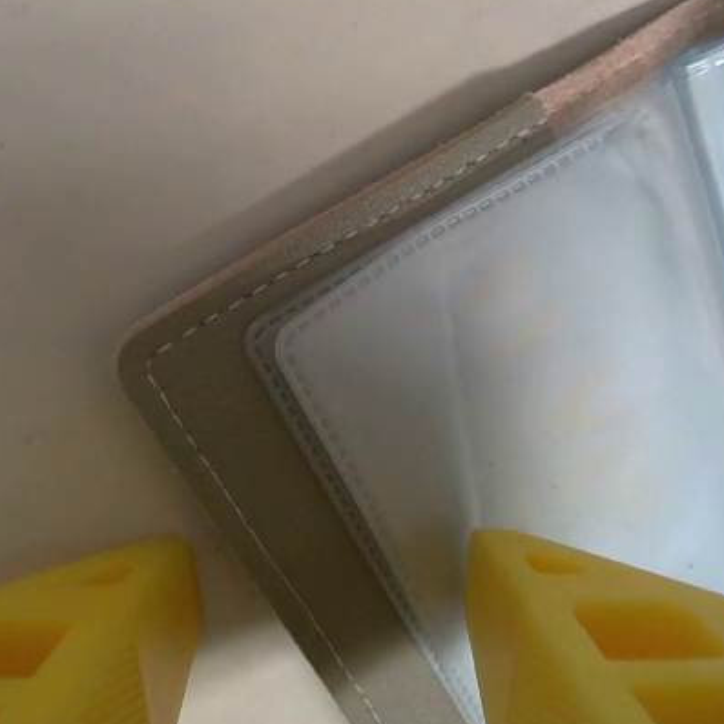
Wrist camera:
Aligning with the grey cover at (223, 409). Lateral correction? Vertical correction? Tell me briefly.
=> 1 centimetre left and 2 centimetres up.
